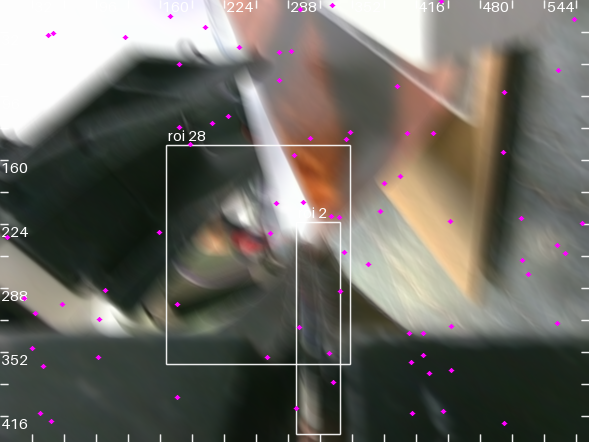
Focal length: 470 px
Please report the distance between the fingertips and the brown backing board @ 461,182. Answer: 0.057 m
